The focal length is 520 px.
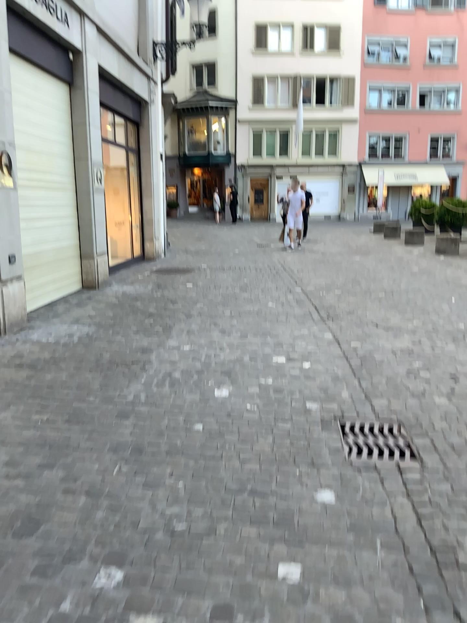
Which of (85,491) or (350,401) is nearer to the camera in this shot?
(85,491)

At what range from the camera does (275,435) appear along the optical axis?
9.75ft

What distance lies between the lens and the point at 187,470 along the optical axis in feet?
8.35

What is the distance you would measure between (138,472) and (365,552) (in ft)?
3.64

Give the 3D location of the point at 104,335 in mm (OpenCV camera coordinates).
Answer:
(-1196, 291, 4832)

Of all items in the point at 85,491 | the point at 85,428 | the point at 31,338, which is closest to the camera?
the point at 85,491

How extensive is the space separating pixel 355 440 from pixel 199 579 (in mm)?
1411

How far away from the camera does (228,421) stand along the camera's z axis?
124 inches

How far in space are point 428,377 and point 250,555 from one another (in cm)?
248

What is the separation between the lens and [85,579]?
1.77 m

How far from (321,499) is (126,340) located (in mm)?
2806

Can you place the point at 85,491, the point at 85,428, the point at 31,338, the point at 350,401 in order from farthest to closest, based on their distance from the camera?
the point at 31,338, the point at 350,401, the point at 85,428, the point at 85,491

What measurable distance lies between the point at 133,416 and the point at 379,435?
4.80 feet

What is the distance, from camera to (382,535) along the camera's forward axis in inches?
81.3

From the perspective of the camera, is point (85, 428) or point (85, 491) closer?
point (85, 491)

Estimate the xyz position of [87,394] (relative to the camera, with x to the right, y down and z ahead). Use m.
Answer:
(-0.97, 0.60, 3.46)

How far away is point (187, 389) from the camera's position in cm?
363

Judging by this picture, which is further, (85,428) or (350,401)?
(350,401)

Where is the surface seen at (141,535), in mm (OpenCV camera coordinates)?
(-358, 903, 2023)

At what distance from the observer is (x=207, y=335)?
490 centimetres

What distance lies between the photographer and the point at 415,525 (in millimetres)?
2131

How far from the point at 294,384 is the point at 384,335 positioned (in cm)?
158

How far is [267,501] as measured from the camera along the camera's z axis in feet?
7.48
